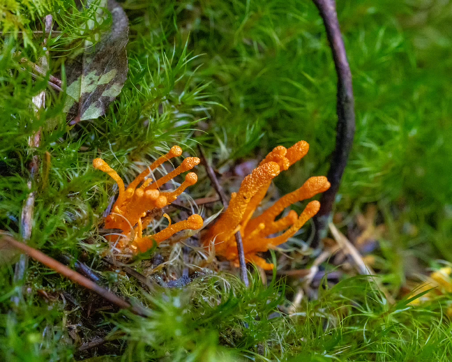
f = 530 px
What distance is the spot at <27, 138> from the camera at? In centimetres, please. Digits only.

10.7

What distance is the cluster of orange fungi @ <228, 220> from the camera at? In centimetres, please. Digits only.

11.9

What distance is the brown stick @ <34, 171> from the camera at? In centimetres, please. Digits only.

10.7

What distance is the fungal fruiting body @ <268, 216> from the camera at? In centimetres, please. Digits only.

12.8

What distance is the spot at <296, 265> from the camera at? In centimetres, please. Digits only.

14.4

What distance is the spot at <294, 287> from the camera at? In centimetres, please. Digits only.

13.9

